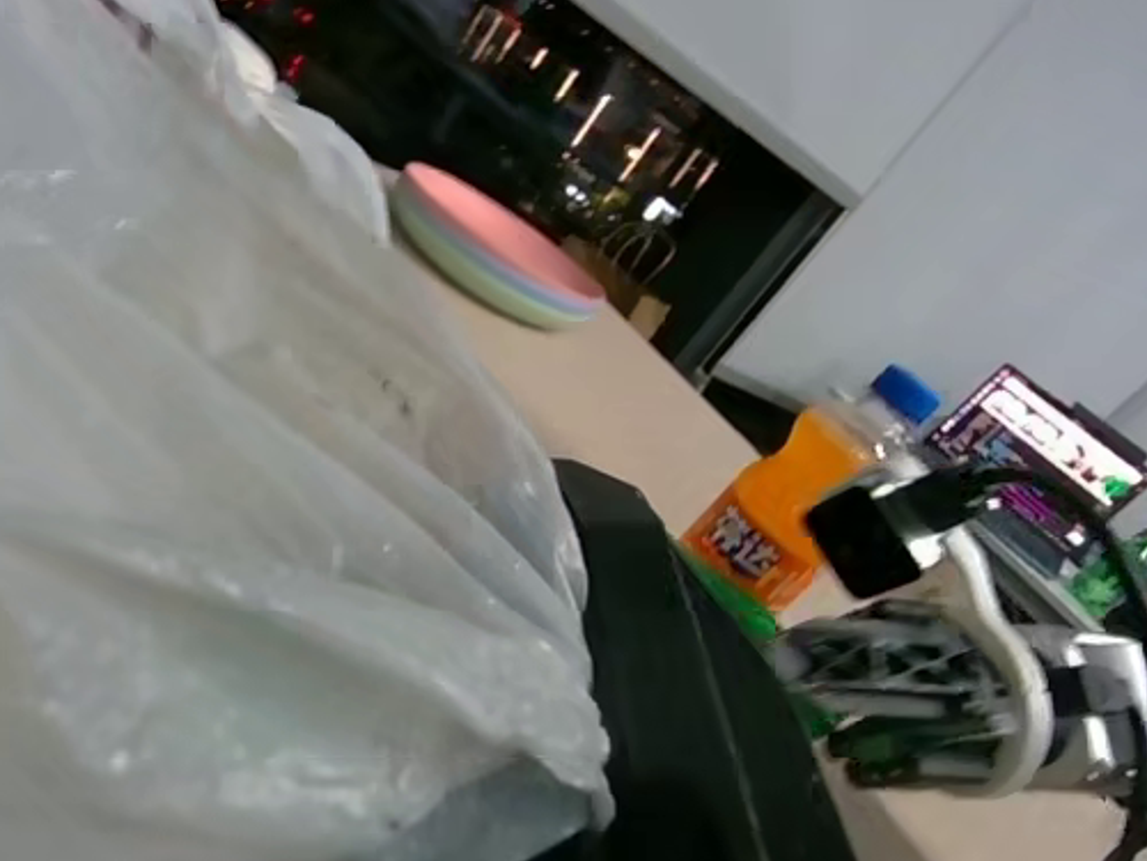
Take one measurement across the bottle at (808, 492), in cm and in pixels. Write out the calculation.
Physical size ~ 13.6 cm
Endpoints: (728, 577), (916, 379)
Size in pixels = sqrt((916 - 728)**2 + (577 - 379)**2) = 273 px
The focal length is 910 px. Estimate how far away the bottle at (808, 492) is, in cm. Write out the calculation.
Distance from the camera = focal length * physical size / size in pixels = 910 * 13.6 / 273 = 45.3 cm
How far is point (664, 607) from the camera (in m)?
0.065
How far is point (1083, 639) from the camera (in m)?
0.316
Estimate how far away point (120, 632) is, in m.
0.062
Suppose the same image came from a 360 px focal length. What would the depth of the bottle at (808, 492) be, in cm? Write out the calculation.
Distance from the camera = focal length * physical size / size in pixels = 360 * 13.6 / 273 = 17.9 cm
